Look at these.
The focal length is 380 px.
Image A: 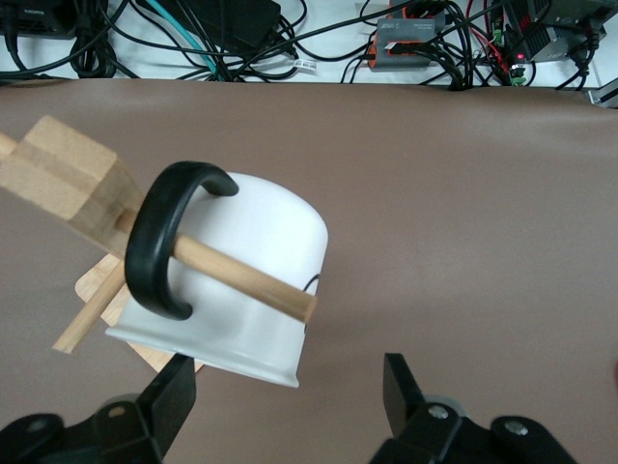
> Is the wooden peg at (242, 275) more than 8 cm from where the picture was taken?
yes
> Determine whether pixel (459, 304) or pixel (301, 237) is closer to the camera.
That would be pixel (301, 237).
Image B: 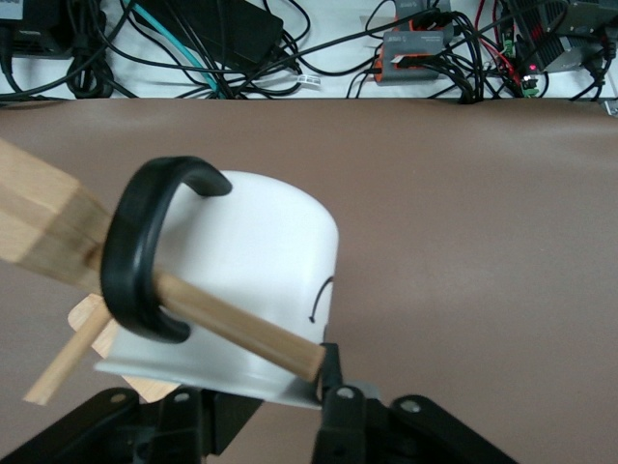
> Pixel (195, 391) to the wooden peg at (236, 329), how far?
Approximately 2.8 cm.
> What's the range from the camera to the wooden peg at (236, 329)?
The camera is 10.4 cm from the wooden peg at (236, 329).
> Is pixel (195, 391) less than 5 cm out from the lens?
no
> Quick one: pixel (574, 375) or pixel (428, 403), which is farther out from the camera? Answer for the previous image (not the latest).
Pixel (574, 375) lies farther out.
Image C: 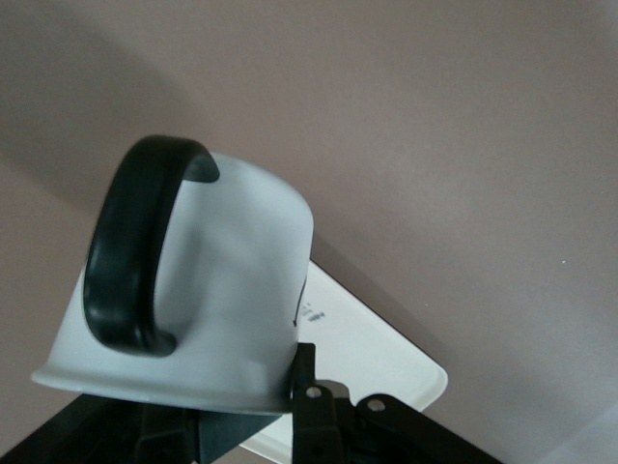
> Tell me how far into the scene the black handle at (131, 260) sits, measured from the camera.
The camera is 8.8 cm from the black handle at (131, 260).
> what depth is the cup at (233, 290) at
Roughly 13.0 cm.
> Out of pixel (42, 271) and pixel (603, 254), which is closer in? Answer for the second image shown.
pixel (42, 271)
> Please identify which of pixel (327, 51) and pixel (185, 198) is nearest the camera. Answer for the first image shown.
Pixel (185, 198) is closest.
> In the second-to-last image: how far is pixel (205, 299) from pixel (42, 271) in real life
Close to 4.3 cm.
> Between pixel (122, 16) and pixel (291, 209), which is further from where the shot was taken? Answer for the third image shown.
Pixel (122, 16), it's more distant.
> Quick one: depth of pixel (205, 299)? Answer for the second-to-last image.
The camera is 10.6 cm from pixel (205, 299).
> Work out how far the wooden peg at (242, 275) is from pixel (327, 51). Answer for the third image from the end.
Approximately 51.9 cm.
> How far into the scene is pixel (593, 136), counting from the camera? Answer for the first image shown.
It's 62.5 cm away.
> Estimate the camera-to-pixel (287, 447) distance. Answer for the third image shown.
45.4 cm from the camera.
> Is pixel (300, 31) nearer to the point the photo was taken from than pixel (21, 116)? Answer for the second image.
no
